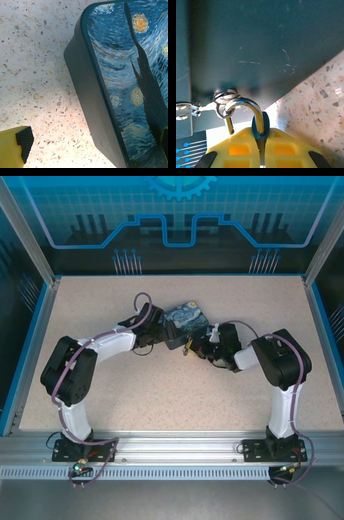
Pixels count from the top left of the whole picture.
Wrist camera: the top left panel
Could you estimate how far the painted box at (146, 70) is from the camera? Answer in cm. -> The painted box at (146, 70) sits about 8.9 centimeters away.
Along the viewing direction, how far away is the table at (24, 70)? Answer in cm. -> Somewhere near 13.4 centimeters.
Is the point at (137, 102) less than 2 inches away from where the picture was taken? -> no
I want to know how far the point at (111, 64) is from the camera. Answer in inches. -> It's roughly 3.2 inches from the lens.
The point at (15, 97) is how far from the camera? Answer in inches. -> Estimated at 5.1 inches.
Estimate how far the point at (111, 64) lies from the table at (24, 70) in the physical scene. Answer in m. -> roughly 0.090 meters
